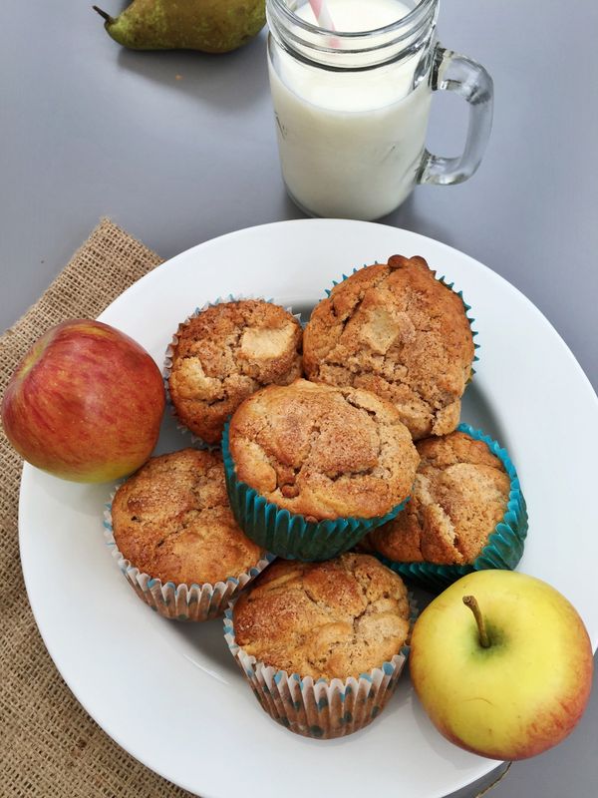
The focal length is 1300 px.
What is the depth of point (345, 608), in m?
0.524
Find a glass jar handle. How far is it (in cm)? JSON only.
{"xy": [478, 116], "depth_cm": 60.5}
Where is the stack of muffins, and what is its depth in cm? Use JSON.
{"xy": [321, 487], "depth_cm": 51.4}
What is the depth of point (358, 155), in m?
0.591
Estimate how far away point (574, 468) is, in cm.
57.7
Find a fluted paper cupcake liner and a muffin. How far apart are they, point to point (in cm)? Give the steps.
Fluted paper cupcake liner: at (322, 693), depth ≈ 51.1 cm
Muffin: at (316, 466), depth ≈ 51.6 cm
Difference in the image plane ≈ 8.9 cm
Depth difference = 51.6 - 51.1 = 0.5 cm
Straight-line distance = √(difference in the image plane² + depth difference²) = √(8.9² + 0.5²) = 8.9 cm
